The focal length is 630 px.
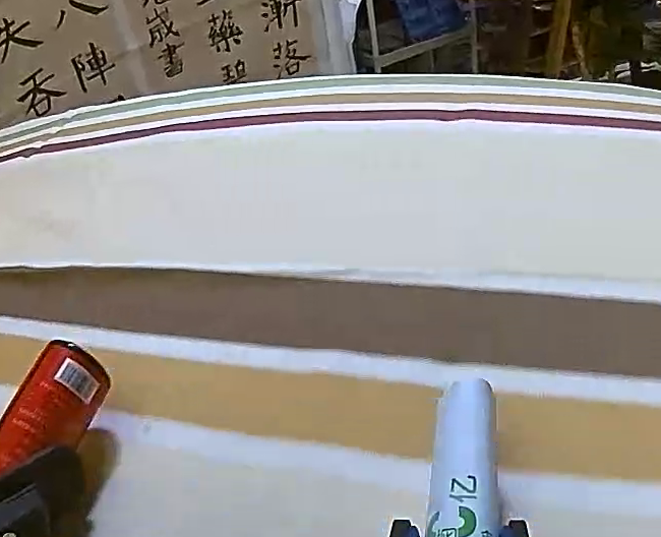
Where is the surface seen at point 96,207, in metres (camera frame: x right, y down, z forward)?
(-0.117, -0.033, 0.297)

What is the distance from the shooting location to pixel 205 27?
96.1cm

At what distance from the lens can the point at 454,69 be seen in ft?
4.769

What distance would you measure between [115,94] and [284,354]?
0.889m

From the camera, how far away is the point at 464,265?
19.8 centimetres

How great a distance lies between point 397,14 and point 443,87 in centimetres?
112.0

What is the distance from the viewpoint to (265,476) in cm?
15.2

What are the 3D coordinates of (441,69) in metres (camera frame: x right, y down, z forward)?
(0.245, -0.481, 1.437)

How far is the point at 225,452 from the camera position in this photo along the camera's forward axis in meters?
0.162

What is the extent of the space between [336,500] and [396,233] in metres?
0.106

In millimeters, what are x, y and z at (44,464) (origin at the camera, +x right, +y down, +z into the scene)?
(-74, 45, 142)

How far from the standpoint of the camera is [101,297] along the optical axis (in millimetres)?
234

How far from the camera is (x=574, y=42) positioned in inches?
45.48

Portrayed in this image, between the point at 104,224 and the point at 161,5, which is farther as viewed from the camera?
the point at 161,5

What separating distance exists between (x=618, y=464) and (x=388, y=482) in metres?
0.055

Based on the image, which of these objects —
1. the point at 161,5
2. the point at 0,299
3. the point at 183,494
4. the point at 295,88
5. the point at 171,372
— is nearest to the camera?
the point at 183,494

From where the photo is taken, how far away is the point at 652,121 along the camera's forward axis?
258mm

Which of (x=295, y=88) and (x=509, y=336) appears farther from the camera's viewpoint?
(x=295, y=88)

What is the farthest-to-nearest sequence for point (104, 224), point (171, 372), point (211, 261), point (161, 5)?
1. point (161, 5)
2. point (104, 224)
3. point (211, 261)
4. point (171, 372)

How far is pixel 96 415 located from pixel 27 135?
13.28 inches

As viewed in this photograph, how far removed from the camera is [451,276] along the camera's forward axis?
0.641 feet

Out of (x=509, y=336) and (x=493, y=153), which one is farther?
(x=493, y=153)

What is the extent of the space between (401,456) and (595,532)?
0.165ft
